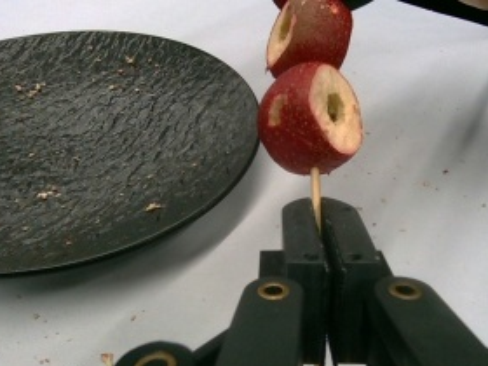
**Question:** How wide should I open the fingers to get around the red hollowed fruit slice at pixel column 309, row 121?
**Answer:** 24 millimetres

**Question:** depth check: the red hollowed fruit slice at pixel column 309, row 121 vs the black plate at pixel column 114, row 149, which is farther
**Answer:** The black plate

